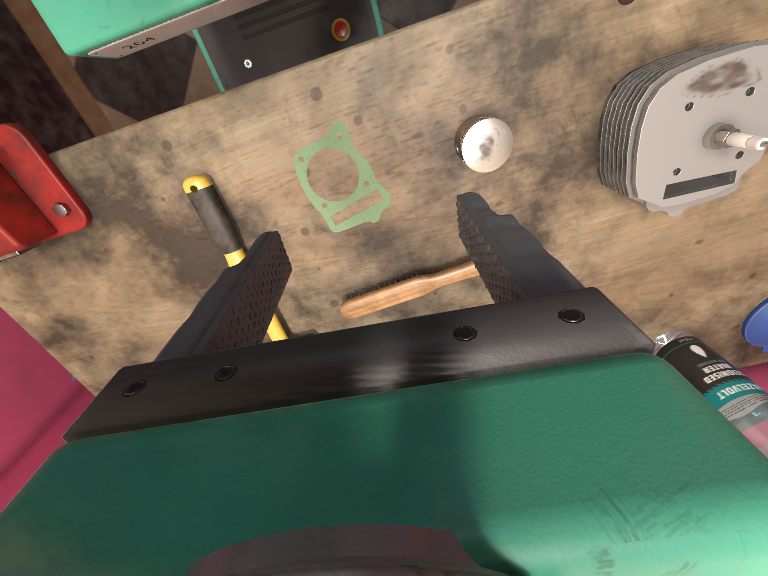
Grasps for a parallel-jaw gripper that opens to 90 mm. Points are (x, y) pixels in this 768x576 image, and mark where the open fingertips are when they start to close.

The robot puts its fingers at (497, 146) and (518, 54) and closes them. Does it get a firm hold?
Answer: No

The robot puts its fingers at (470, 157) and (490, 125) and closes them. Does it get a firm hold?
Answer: No

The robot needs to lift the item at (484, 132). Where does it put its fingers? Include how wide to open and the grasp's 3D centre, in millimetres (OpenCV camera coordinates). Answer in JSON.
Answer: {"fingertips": [[461, 172], [500, 109]], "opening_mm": 77, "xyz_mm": [111, -168, 401]}

